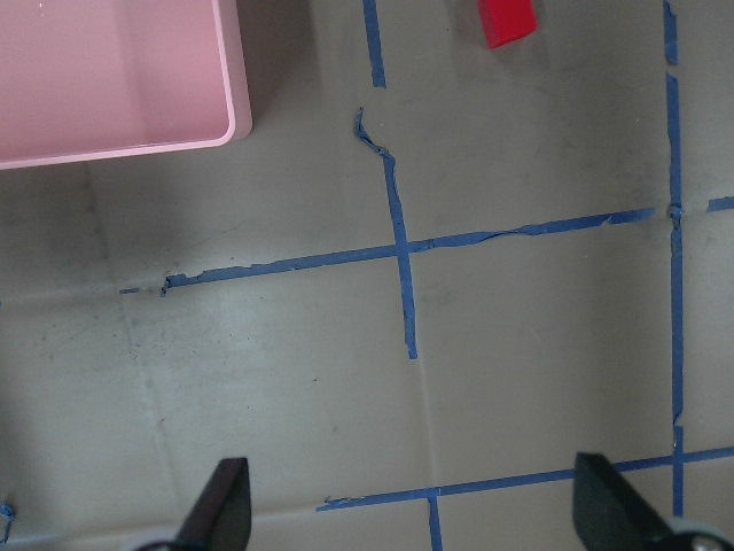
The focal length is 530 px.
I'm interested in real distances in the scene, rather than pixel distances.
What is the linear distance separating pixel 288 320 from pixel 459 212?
179mm

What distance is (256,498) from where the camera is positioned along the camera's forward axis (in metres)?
0.513

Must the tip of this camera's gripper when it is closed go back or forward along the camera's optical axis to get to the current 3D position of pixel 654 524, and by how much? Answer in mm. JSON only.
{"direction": "back", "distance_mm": 49}

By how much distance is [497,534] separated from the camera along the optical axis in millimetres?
524

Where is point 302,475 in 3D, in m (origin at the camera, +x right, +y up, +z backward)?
(-0.069, -0.195, -0.508)

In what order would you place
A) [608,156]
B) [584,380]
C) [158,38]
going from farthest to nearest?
[584,380], [608,156], [158,38]

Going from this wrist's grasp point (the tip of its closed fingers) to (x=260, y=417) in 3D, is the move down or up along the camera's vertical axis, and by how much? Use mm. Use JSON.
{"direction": "down", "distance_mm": 76}

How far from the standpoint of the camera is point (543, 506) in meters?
0.518

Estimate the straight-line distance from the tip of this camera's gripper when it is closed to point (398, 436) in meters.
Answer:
0.354

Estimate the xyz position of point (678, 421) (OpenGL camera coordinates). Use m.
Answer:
(0.288, -0.142, -0.500)

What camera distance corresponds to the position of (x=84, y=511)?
1.688 ft

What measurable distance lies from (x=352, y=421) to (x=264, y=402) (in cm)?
8.4

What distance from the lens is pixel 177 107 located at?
0.433 meters

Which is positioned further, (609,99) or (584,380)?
(584,380)

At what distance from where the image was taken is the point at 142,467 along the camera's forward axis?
50.5 centimetres

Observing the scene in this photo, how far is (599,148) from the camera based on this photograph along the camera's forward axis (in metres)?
0.447

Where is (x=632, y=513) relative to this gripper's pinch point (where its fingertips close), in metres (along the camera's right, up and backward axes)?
(0.045, 0.008, 0.046)

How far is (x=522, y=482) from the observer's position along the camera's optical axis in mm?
512

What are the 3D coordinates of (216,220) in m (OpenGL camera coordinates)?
(-0.136, 0.044, -0.456)

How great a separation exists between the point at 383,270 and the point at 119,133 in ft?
0.812

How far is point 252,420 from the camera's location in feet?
1.627

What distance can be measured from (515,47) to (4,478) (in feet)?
2.003

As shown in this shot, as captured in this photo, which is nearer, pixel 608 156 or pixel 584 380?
pixel 608 156

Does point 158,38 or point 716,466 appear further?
point 716,466

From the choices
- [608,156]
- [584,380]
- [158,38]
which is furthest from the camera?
[584,380]

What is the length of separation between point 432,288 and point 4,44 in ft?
1.323

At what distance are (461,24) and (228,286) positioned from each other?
293 mm
